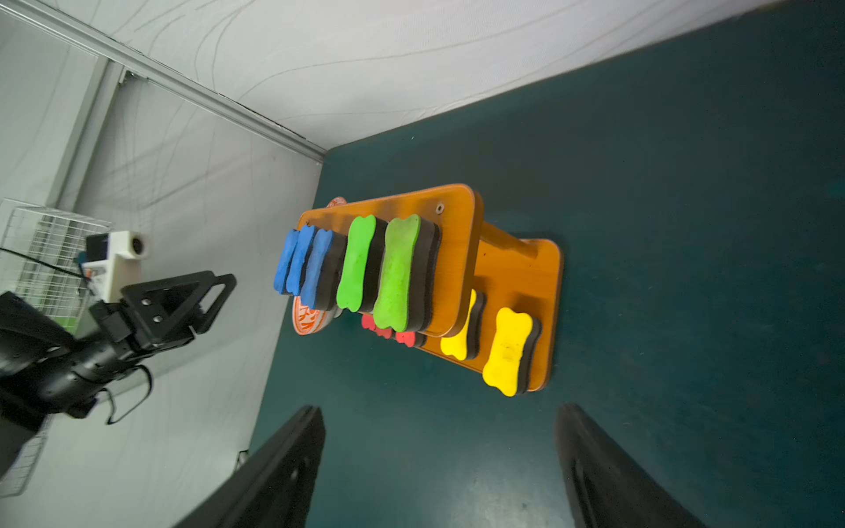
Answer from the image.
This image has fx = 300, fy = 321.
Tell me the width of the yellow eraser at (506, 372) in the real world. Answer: 3.6 centimeters
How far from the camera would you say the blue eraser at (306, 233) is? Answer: 31.7 centimeters
